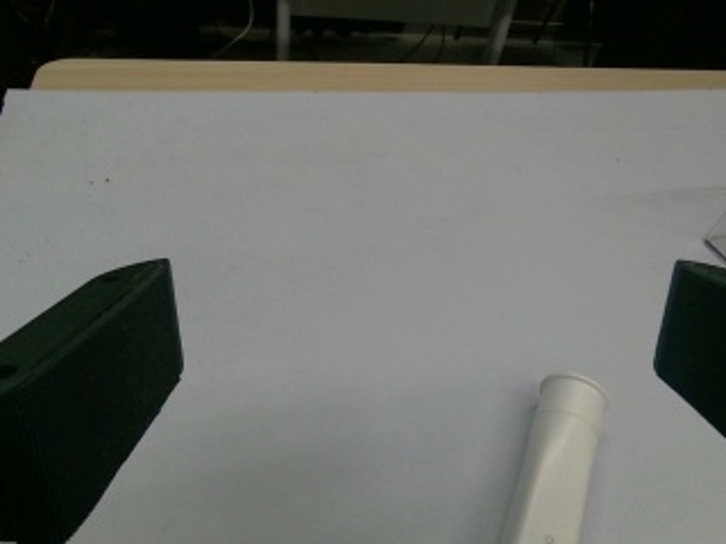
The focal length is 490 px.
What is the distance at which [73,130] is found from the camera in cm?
30.8

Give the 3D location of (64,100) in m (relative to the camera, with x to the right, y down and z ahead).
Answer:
(-0.197, -0.114, 0.331)

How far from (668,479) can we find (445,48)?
7.075 ft

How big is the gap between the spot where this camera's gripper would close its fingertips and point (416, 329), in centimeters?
11.9

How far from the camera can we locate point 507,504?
0.579 ft

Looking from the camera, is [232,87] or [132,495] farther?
[232,87]

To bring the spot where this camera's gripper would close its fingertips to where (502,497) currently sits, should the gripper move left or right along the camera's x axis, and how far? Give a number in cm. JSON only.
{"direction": "right", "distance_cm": 3.6}

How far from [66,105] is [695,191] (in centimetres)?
44.2

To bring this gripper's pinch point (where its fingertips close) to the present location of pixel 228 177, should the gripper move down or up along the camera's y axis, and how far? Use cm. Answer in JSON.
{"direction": "up", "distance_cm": 6.2}

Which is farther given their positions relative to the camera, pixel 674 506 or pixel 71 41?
pixel 71 41

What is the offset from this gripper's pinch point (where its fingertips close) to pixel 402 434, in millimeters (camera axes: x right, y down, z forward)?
(0, 57, 79)

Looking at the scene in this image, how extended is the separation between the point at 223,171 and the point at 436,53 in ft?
6.448

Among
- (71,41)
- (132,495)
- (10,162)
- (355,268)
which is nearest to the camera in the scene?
(132,495)

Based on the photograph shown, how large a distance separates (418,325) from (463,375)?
1.25 inches

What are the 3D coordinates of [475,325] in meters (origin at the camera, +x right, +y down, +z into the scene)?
(0.054, 0.026, 0.234)

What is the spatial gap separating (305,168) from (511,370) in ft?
0.573

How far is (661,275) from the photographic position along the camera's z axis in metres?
0.277

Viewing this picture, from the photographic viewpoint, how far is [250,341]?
21.4cm

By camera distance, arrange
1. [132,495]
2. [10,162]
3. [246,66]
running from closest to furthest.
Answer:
[132,495], [10,162], [246,66]

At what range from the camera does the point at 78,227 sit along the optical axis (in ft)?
0.820

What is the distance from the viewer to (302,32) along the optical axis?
1954 millimetres

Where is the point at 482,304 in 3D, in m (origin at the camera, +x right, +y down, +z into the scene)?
(0.060, 0.016, 0.244)

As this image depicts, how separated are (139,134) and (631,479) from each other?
32.3 centimetres

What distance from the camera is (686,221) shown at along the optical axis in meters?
0.321

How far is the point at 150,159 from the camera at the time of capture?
296 millimetres

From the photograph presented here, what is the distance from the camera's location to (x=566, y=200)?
318 mm

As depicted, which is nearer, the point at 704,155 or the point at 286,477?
the point at 286,477
